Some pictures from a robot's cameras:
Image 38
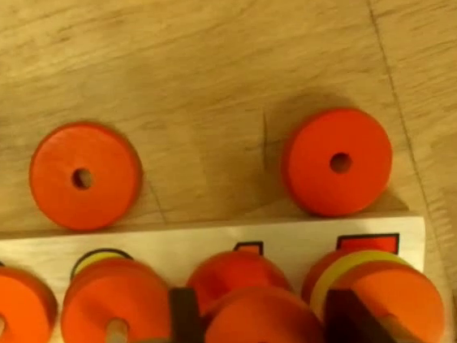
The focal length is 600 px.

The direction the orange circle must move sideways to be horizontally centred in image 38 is right.
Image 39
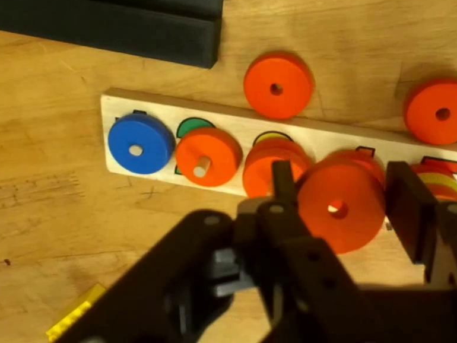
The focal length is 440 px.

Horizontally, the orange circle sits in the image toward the right.
